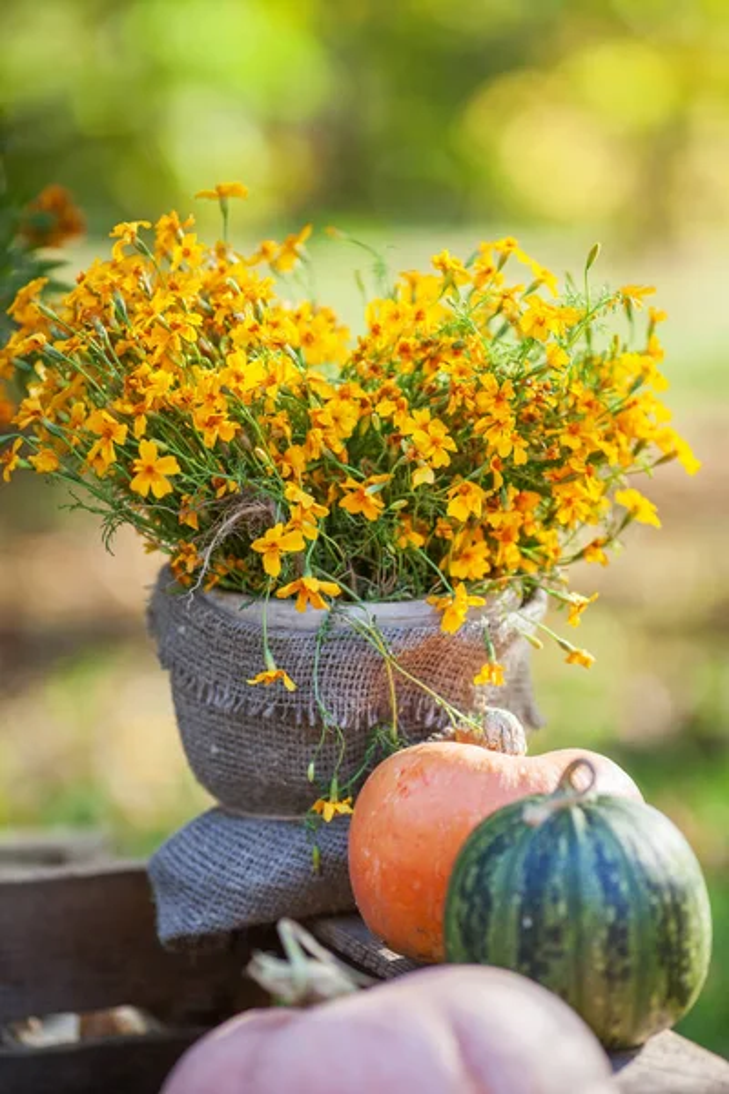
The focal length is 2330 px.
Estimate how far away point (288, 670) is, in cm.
154.3
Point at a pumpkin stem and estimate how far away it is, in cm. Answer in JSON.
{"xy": [303, 970], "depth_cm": 121.1}
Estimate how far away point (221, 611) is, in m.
1.586
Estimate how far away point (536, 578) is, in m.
1.606
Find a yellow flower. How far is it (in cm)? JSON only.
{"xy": [308, 593], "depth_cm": 146.3}
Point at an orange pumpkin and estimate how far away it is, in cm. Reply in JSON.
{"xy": [438, 826], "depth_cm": 143.6}
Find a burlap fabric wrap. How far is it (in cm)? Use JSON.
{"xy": [288, 735], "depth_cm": 157.6}
